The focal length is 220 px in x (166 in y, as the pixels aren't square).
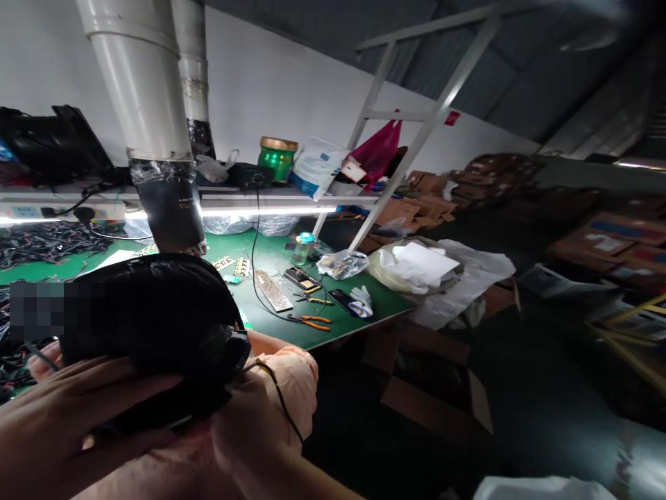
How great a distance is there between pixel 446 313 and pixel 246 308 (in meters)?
1.312

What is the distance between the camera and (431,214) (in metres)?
4.284

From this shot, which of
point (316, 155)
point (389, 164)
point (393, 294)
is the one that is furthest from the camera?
point (393, 294)

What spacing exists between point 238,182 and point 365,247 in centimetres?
208.0

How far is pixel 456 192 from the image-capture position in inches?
268.00

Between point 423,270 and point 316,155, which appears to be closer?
point 316,155

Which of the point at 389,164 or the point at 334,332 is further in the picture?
the point at 389,164

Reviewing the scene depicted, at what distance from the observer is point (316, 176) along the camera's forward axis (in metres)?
0.743

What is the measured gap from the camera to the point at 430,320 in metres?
1.612

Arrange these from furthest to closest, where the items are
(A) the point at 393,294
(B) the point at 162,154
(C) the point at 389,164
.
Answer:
(A) the point at 393,294, (C) the point at 389,164, (B) the point at 162,154

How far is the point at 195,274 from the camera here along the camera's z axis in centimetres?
22.2

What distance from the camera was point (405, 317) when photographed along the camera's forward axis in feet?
6.059

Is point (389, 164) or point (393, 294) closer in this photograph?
point (389, 164)

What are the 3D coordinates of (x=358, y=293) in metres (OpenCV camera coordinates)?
(0.105, 0.254, 1.003)

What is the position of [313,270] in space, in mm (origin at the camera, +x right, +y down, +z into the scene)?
(-106, 140, 1122)

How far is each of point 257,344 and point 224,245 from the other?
804 mm

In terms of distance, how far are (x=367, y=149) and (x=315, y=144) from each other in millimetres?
317

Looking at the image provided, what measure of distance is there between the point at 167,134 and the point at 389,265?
2.816ft

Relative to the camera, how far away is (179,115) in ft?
1.098

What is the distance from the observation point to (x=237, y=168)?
1.992 ft

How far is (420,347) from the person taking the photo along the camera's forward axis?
64.95 inches

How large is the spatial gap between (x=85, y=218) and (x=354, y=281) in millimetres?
1032

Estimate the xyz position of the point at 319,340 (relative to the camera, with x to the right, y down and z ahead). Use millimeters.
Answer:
(-45, 393, 712)
